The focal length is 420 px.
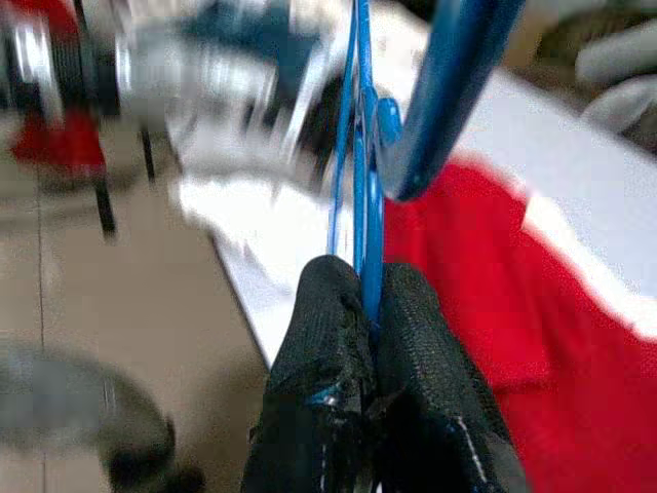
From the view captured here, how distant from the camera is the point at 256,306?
319mm

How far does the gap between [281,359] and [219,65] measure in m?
0.339

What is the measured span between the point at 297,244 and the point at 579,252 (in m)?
0.285

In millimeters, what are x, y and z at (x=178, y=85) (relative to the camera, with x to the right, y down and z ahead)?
(-125, -131, 342)

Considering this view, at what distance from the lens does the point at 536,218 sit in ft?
1.459

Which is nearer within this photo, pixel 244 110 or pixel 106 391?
pixel 244 110

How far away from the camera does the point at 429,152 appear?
0.178 feet

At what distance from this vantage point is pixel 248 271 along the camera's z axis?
34.7cm

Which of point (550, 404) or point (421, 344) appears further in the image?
point (550, 404)

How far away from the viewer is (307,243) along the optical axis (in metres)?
0.371

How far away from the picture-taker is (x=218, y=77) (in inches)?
13.64

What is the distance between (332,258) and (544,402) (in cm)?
25.4

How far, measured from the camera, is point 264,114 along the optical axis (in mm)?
375

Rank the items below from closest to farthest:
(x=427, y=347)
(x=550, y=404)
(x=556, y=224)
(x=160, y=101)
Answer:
(x=427, y=347) → (x=550, y=404) → (x=160, y=101) → (x=556, y=224)

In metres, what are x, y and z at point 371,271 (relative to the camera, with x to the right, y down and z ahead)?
(0.008, 0.006, 0.080)

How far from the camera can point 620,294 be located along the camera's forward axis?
37.8 centimetres

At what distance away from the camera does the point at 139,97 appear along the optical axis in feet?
1.108

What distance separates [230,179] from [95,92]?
0.130 metres

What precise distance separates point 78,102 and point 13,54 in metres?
0.047

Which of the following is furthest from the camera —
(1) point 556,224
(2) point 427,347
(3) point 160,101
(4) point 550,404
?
(1) point 556,224

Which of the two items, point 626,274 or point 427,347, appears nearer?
point 427,347

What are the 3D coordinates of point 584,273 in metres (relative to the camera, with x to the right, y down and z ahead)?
(0.243, 0.029, 0.390)

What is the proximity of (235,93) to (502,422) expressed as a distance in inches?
13.85
